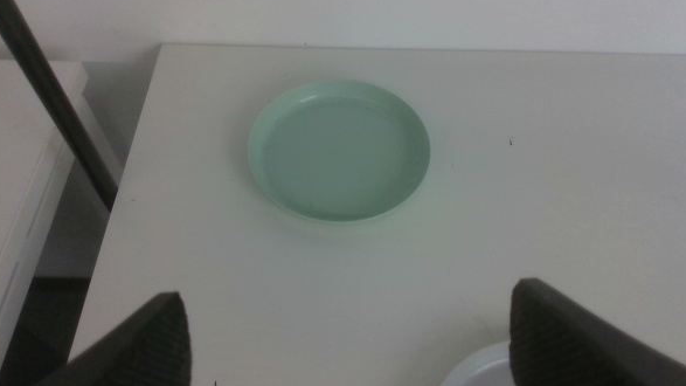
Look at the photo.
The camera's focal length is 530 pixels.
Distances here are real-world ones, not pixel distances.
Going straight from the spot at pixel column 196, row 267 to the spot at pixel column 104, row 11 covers 341 mm.
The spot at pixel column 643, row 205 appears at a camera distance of 530 mm.
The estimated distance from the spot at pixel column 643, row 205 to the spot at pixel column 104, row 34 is 631 mm.
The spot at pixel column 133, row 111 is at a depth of 753 mm.
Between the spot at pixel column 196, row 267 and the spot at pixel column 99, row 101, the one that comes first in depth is the spot at pixel column 196, row 267.
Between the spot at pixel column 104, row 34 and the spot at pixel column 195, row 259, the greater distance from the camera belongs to the spot at pixel column 104, row 34.
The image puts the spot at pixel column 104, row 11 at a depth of 615 mm.
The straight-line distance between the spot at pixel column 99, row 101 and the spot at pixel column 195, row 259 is 371 mm.
